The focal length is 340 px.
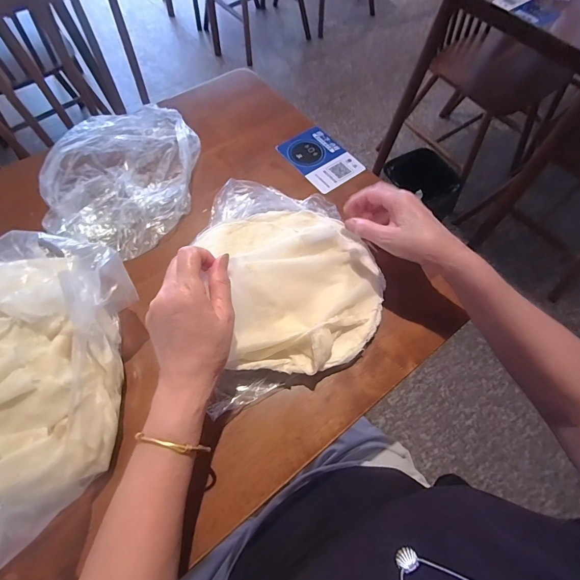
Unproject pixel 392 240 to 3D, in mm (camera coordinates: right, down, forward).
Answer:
(109, -52, 361)

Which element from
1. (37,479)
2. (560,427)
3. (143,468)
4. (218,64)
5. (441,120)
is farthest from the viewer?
(218,64)

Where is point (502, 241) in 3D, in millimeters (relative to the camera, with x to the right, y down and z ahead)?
(815, -185, 1301)

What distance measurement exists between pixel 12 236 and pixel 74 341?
5.23 inches

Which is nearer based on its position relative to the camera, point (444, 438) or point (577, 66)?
point (577, 66)

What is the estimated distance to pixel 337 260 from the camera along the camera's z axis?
1.389 feet

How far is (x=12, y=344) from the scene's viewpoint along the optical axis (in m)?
0.319

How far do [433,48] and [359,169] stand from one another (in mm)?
819

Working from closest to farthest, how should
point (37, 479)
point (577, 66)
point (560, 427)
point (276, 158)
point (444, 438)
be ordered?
1. point (37, 479)
2. point (560, 427)
3. point (276, 158)
4. point (577, 66)
5. point (444, 438)

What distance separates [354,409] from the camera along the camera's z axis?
0.368 meters

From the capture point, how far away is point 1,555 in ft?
0.708

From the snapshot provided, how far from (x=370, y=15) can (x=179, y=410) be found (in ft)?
9.319

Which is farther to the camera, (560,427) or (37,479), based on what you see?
(560,427)

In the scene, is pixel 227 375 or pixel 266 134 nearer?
pixel 227 375

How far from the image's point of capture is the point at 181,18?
7.113ft

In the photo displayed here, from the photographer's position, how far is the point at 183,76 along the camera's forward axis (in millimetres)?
1892

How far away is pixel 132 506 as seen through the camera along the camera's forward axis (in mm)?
251

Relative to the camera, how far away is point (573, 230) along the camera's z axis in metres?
1.269

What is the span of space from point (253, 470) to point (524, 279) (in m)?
1.357

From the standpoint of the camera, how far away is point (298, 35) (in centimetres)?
220.5

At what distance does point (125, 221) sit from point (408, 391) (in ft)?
3.212

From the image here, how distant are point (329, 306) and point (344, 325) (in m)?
0.030

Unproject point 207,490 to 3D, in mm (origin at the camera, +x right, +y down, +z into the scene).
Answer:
(-81, 197, 333)
